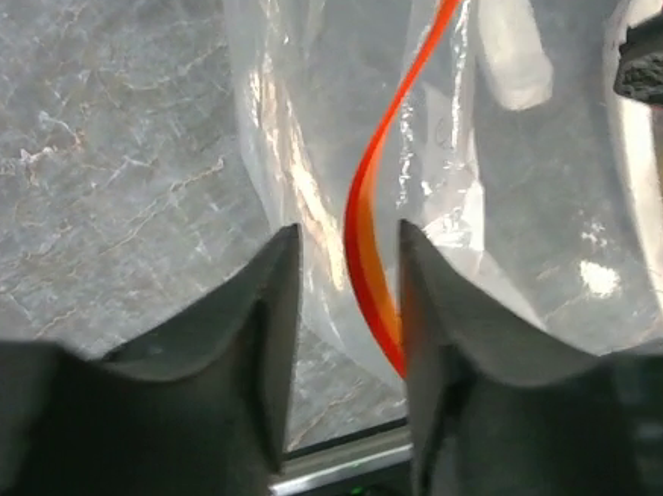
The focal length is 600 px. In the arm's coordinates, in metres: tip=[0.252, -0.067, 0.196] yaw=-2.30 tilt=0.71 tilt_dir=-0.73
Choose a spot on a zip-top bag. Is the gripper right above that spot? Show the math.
Zip-top bag: pixel (316, 23)
Spot straight below the gripper: (354, 140)
Error right in the picture ≈ -0.021 m
Error up in the picture ≈ 0.063 m
Picture right, in the arm's axes = (cos(yaw), sin(yaw)) = (cos(-2.30), sin(-2.30)) = (-0.666, -0.746)
Picture up, in the arm's axes = (-sin(yaw), cos(yaw)) = (0.746, -0.666)
Move = error right × picture right + error up × picture up = -0.021 × (-0.666, -0.746) + 0.063 × (0.746, -0.666) = (0.061, -0.026) m
Goal = tip + move = (0.252, -0.067) + (0.061, -0.026) = (0.313, -0.093) m
Distance to move = √(0.061² + (-0.026)²) = 0.066 m
Lined up (within 0.02 m)? 0.066 ≥ 0.02, so no
